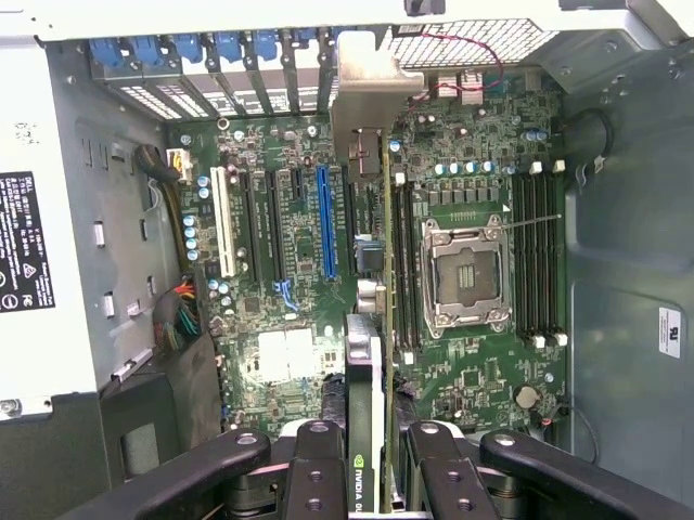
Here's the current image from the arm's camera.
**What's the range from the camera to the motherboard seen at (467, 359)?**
The distance between the lens and the motherboard seen at (467, 359) is 37.7 cm.

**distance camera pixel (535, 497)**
Pixel (535, 497) appears at a camera distance of 9.5 cm.

